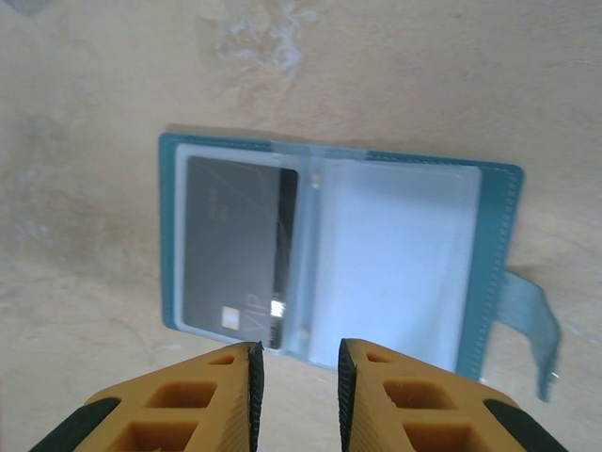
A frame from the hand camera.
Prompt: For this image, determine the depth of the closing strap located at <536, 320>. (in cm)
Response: Roughly 14.9 centimeters from the viewpoint.

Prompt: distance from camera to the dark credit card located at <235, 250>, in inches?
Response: Roughly 6.7 inches from the viewpoint.

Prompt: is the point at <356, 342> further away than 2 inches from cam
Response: yes

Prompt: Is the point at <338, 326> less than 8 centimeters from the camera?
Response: no

